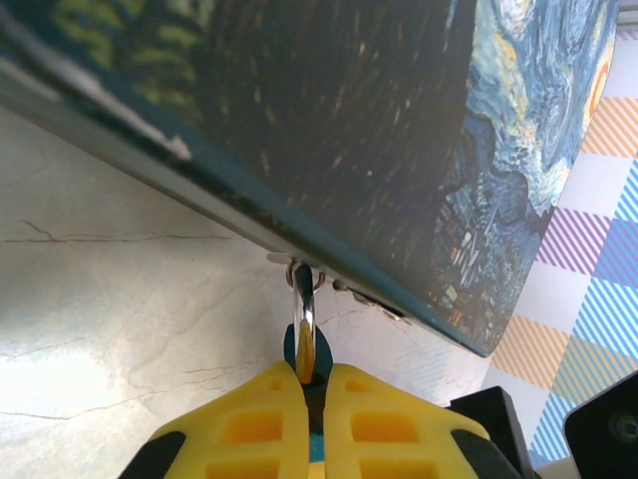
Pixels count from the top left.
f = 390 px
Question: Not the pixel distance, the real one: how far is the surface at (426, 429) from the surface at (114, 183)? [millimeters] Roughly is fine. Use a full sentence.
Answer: From the surface at (426, 429) to the surface at (114, 183) it is 89 millimeters.

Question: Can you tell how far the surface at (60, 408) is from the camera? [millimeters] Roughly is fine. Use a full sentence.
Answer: The surface at (60, 408) lies at roughly 104 millimeters from the camera.

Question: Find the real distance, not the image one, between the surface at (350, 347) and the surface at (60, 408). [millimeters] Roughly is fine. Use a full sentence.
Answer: The surface at (350, 347) and the surface at (60, 408) are 145 millimeters apart.

